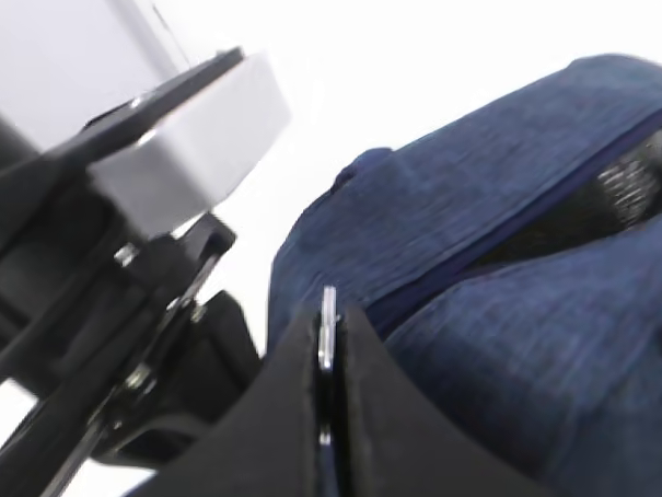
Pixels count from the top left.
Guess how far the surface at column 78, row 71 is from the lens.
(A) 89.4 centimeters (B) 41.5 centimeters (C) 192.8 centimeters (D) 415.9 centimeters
(A)
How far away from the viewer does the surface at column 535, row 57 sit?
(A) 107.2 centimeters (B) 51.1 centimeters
(B)
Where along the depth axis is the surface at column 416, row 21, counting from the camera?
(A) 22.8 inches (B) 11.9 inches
(A)
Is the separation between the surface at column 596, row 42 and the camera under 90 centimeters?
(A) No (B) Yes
(B)
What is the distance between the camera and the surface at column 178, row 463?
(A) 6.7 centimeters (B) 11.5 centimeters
(A)
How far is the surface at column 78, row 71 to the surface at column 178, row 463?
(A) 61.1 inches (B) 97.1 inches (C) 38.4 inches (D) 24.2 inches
(C)
